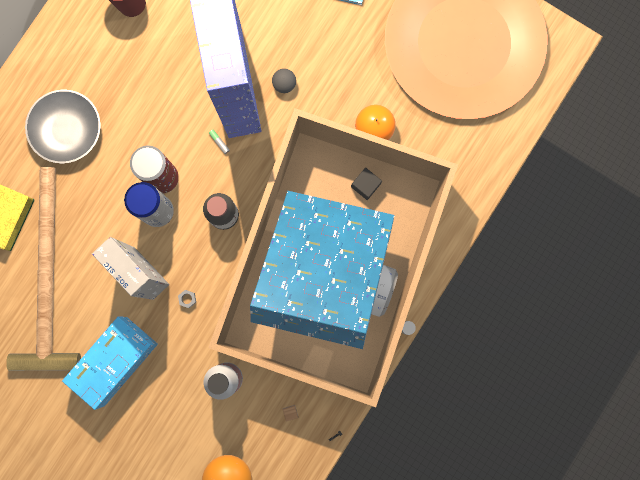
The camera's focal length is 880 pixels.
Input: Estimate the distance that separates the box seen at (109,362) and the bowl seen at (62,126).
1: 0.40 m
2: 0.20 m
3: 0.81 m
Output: 1: 0.40 m
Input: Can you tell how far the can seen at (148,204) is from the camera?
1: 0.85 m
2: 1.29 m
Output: 2: 1.29 m
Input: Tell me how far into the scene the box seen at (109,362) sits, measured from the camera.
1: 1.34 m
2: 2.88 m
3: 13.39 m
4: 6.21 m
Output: 1: 1.34 m
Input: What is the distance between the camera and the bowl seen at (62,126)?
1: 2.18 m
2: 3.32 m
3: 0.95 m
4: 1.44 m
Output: 4: 1.44 m
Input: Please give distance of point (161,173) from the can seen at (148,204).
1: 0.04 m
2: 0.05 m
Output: 2: 0.05 m
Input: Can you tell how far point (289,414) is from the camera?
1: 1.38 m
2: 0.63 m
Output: 1: 1.38 m
